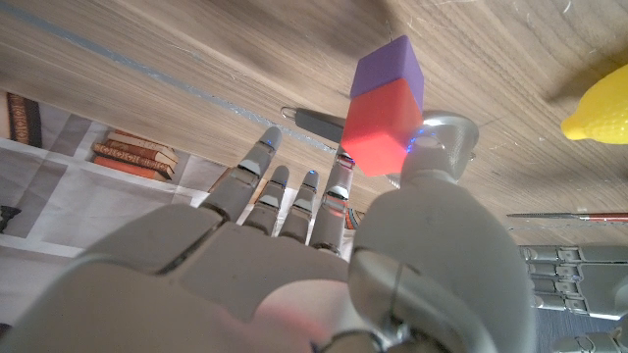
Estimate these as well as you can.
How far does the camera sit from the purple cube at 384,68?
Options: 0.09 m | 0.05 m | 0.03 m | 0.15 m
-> 0.15 m
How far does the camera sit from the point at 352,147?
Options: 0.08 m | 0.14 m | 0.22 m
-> 0.14 m
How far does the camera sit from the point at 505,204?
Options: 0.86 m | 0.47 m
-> 0.47 m
